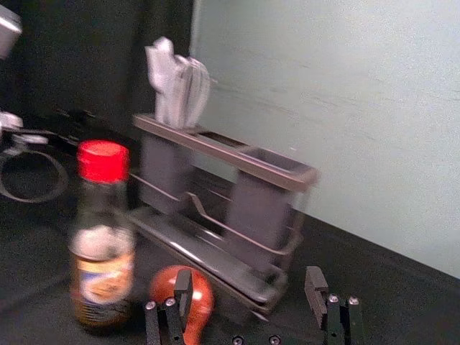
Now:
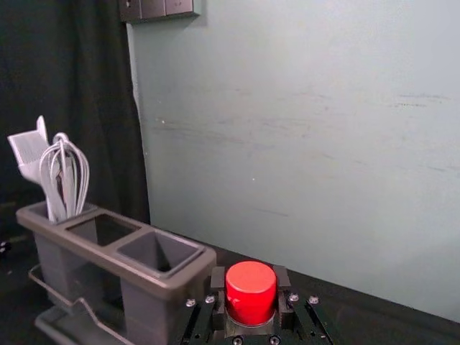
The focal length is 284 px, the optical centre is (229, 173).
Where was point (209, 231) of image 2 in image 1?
hidden
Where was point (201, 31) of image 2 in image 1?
[272, 1]
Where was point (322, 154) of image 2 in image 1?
[365, 135]
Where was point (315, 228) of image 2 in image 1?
[341, 203]
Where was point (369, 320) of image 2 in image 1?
[401, 270]
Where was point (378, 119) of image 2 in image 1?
[427, 110]
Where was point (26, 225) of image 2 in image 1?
[146, 127]
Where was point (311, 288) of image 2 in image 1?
[350, 240]
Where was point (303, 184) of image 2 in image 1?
[340, 160]
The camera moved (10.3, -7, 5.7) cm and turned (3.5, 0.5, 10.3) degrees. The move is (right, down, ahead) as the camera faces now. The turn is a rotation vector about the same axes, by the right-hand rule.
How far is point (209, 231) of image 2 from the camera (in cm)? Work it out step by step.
Match in image 1: hidden, so can't triangulate
Estimated depth ≈ 93.1 cm
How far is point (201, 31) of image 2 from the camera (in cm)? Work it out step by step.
Match in image 1: (272, 1)
Lens distortion: small
With the camera's turn undone = (272, 1) rotated by (-3.5, -0.5, -10.3) degrees = (239, 19)
Parallax in x = 239 − 201 = 38 px
Pixels from centre = 239 − 229 = 10 px
Depth = (focal length × move right − pixels from centre × move ahead) ÷ parallax = (284 × 10.3 − 10 × 5.7) ÷ 38 = (2925.2 − 57) ÷ 38 = 2868.2 ÷ 38 = 75.5 cm
